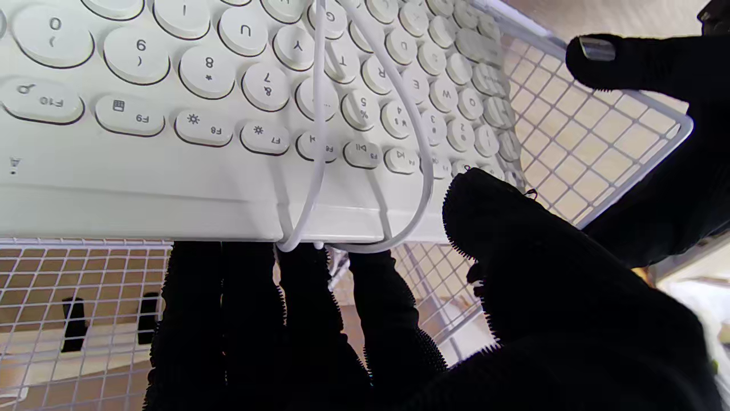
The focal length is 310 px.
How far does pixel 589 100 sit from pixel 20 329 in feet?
2.070

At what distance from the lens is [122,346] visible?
1.196 feet

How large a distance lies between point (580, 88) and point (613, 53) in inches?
8.29

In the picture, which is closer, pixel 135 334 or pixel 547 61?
pixel 547 61

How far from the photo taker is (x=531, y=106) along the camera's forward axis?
299 millimetres

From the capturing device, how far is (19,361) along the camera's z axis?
31.4 centimetres

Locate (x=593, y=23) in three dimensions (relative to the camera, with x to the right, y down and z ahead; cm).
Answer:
(19.1, -14.7, 24.7)

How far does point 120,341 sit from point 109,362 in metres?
0.025

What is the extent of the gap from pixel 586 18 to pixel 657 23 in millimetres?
85

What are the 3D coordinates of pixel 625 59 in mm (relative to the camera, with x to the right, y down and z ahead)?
(113, -62, 129)

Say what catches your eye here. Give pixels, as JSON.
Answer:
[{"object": "white cable", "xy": [317, 114]}]

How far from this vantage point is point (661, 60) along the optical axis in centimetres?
12.4

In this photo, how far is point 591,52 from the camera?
5.11 inches

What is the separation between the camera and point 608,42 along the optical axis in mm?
130

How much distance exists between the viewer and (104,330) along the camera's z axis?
1.161 ft

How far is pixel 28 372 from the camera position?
0.316 meters

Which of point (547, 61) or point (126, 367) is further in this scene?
point (126, 367)
